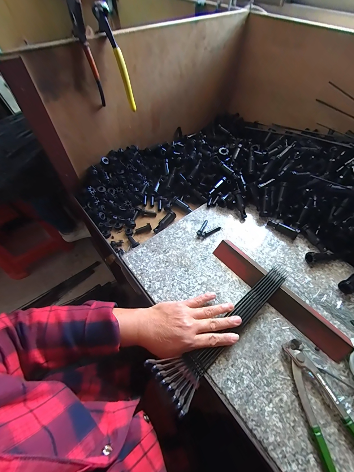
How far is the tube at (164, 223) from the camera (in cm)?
49.2
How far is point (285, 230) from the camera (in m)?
0.45
